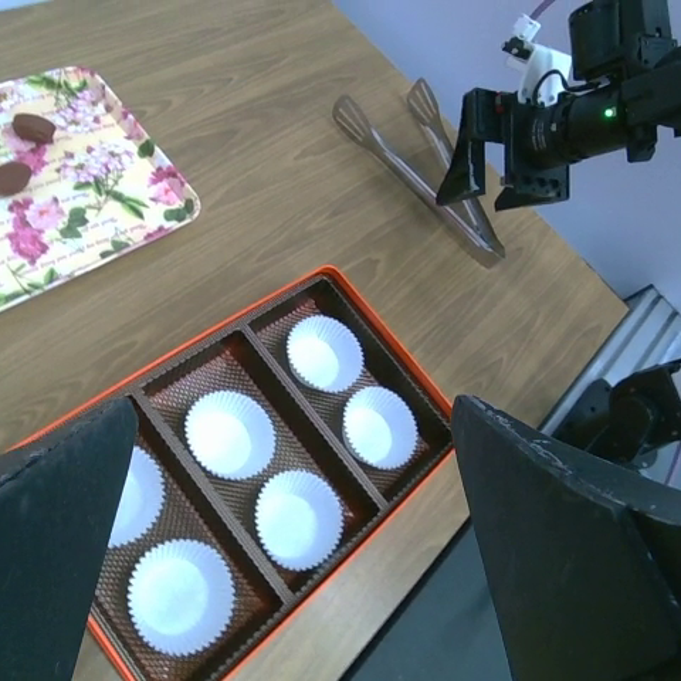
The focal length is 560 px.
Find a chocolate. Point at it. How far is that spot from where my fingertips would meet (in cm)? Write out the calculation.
Where the fingertips would meet: pixel (290, 410), depth ≈ 14.9 cm
Chocolate: pixel (29, 126), depth ≈ 50.2 cm
Forward = object depth − fingertip depth = 50.2 − 14.9 = 35.3 cm
Right of the fingertips ≈ -24.3 cm
Down from the fingertips ≈ -21.7 cm
Total distance = √(forward² + right² + down²) = √(35.3² + (-24.3)² + (-21.7)²) = 48.0 cm
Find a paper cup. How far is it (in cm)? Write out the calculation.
Location: (180, 585)
Edges: (128, 597), (233, 597)
Size in the image = 233 − 128 = 105 px
True size ≈ 7.0 cm
Depth = focal length × true size ÷ size in the image = 560 × 7.0 ÷ 105 = 37.3 cm
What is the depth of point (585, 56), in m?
0.473
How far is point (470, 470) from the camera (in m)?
0.135
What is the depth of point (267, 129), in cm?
63.1
